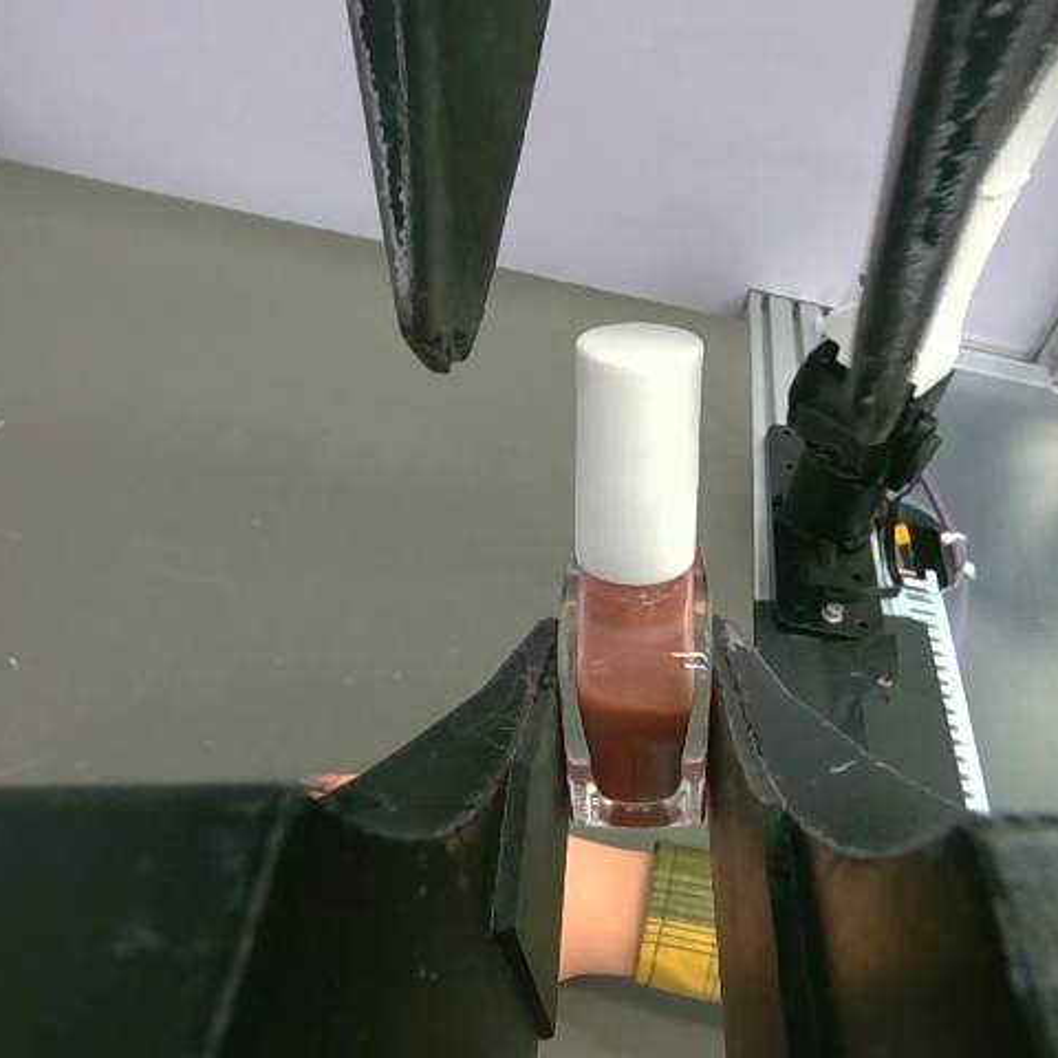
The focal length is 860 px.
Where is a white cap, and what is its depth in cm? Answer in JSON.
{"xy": [638, 369], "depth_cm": 9.8}
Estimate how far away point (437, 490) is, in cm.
55.5
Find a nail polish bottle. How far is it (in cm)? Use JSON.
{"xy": [633, 629], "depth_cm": 11.1}
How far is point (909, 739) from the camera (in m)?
0.480
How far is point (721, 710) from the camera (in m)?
0.107
